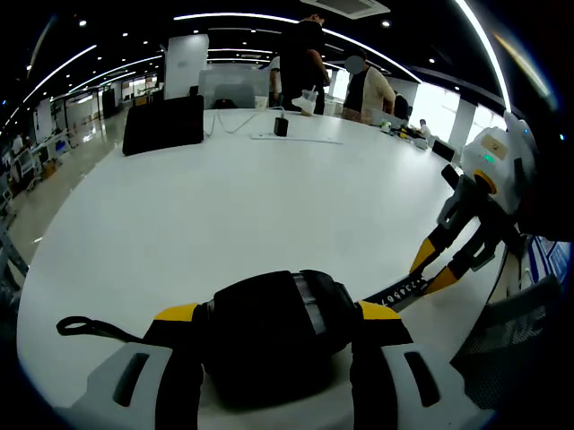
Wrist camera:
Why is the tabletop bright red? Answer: It isn't red; it's white.
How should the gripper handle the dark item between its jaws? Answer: Keep a firm but gentle squeeze on both sides and lift it slowly so it doesn't slip.
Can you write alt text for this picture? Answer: A fisheye view of a gripper holding a dark object over a white table in an office, with a second gripper on the right and people in the background.
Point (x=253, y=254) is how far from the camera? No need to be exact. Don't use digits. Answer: Nineteen centimetres
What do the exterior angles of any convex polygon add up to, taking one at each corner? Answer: They always add up to 360 degrees.
